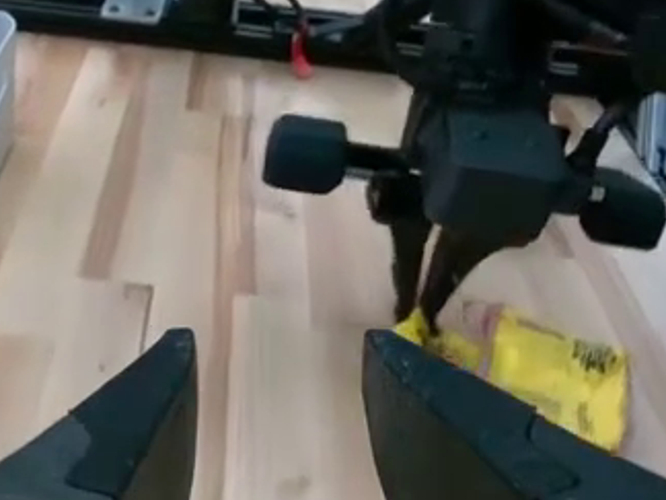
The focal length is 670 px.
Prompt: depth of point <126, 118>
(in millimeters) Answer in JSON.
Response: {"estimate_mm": 470}

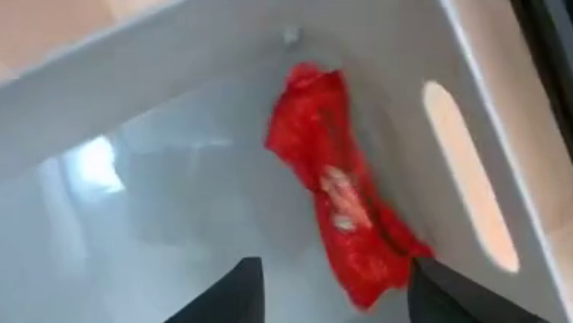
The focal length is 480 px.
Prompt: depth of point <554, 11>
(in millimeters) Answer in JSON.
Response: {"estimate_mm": 177}

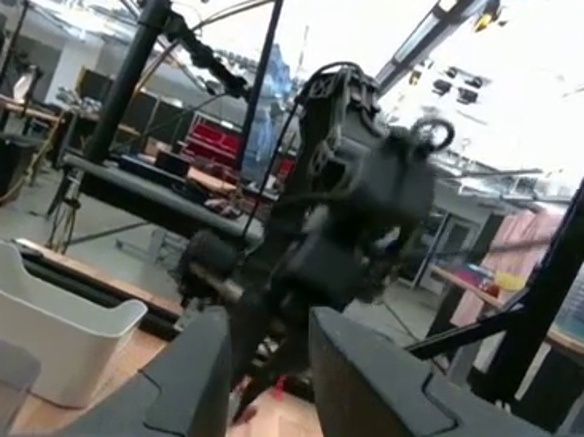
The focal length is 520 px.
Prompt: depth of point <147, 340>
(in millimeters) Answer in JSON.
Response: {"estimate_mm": 669}

